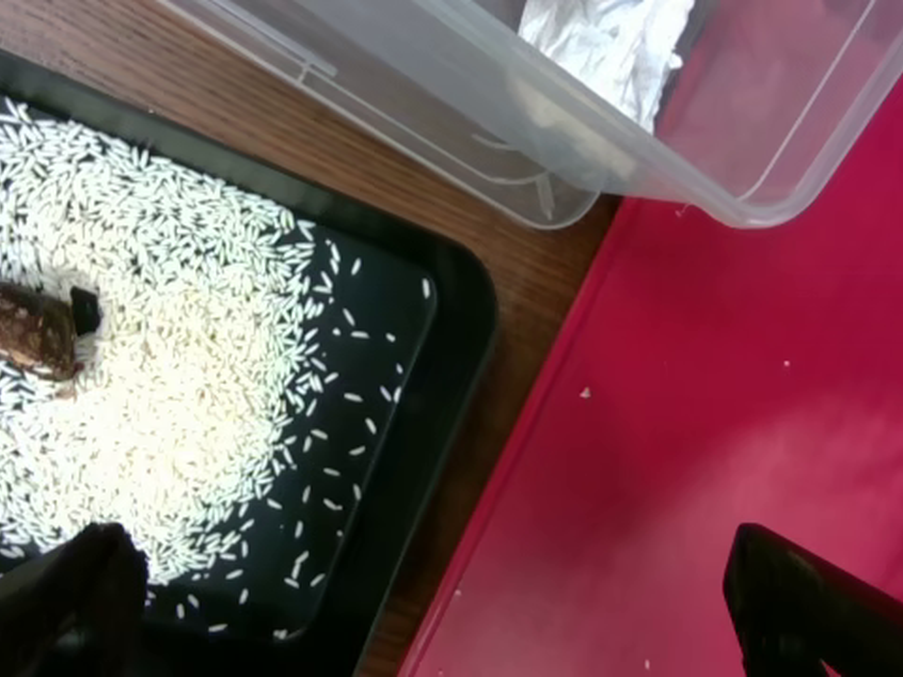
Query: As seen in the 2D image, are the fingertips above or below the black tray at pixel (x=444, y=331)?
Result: The fingertips appear below the black tray at pixel (x=444, y=331) in the 2D image.
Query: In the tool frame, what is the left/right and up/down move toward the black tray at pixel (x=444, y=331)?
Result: You'd move 0.004 m right and 0.028 m down.
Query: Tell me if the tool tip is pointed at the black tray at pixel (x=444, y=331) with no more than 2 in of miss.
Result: yep
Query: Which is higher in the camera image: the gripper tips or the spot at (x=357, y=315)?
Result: The spot at (x=357, y=315) is higher in the camera image.
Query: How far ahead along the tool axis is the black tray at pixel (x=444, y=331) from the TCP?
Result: That'd be 0.142 m.
